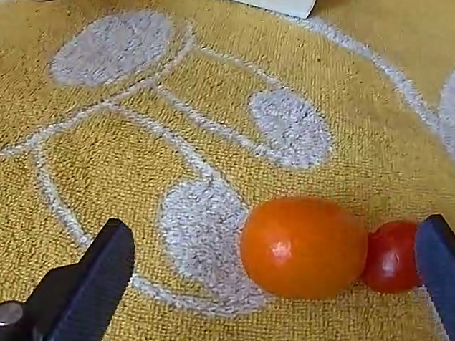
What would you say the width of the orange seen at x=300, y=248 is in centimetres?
about 4.1 centimetres
